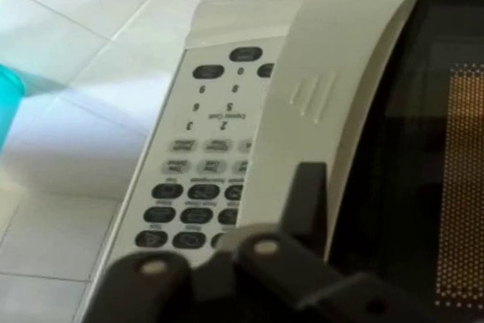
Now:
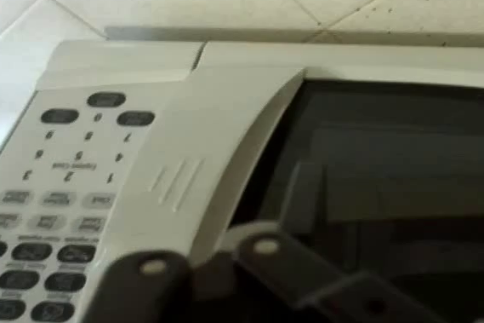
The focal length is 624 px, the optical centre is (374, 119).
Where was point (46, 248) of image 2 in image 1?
[214, 188]
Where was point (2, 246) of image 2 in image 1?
[179, 188]
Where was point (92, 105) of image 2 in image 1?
[234, 60]
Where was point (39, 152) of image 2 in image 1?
[196, 105]
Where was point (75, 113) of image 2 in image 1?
[221, 68]
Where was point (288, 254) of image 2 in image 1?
on the gripper
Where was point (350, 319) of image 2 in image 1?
on the gripper
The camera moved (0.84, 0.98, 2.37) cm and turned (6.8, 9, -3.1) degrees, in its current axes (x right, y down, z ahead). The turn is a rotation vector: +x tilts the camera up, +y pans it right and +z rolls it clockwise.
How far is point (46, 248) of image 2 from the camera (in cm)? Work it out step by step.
Match in image 1: (214, 188)
Lens distortion: small
With the camera's turn undone = (214, 188) rotated by (-6.8, -9, 3.1) degrees = (94, 258)
Shift in x = 94 - 46 = 48 px
Pixels from centre = 94 - 374 = -280 px
Depth = (focal length * move right - pixels from centre * move ahead) / shift = (624 * 0.84 - (-280) * 2.37) / 48 = (524.16 - (-663.6)) / 48 = 1187.76 / 48 = 24.7 cm
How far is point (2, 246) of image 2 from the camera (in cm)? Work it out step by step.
Match in image 1: (179, 188)
Lens distortion: small
With the camera's turn undone = (179, 188) rotated by (-6.8, -9, 3.1) degrees = (53, 257)
Shift in x = 53 - 2 = 51 px
Pixels from centre = 53 - 374 = -321 px
Depth = (focal length * move right - pixels from centre * move ahead) / shift = (624 * 0.84 - (-321) * 2.37) / 51 = (524.16 - (-760.77)) / 51 = 1284.93 / 51 = 25.2 cm
